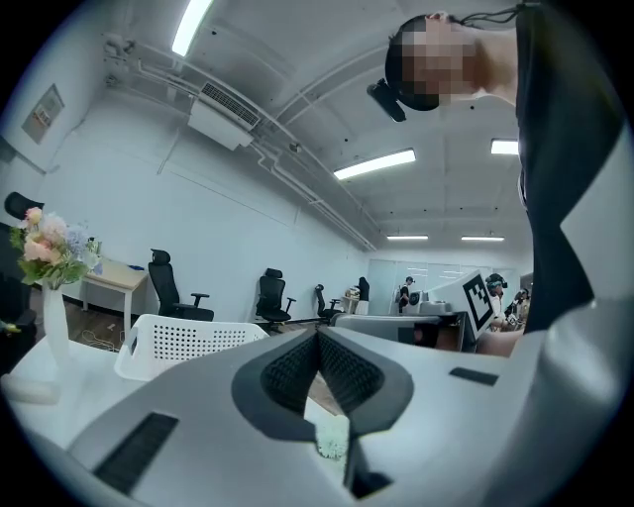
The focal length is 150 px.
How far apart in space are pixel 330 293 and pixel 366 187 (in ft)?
10.55

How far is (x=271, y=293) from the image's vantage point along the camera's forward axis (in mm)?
2726

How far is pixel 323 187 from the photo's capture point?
3526mm

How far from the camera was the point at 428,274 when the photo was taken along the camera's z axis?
4465 mm

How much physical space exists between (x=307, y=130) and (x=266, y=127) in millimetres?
776

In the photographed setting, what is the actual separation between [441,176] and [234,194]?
14.214 feet

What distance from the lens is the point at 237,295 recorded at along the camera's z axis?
244.8cm

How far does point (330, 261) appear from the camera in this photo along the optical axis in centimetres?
437.5

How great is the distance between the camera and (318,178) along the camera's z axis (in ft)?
10.26

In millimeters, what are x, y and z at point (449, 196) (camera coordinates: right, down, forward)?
(3514, -1515, 3059)

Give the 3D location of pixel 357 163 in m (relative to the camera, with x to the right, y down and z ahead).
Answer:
(0.586, -1.308, 1.948)

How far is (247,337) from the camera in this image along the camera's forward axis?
0.45 metres

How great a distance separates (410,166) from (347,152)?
1.41m

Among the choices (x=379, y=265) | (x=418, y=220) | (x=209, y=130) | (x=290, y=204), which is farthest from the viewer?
(x=379, y=265)

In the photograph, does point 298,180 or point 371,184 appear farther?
point 371,184

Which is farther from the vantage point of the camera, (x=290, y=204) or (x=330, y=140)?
(x=290, y=204)

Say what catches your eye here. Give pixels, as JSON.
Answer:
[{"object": "basket", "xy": [183, 341]}]

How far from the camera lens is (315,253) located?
12.793 ft
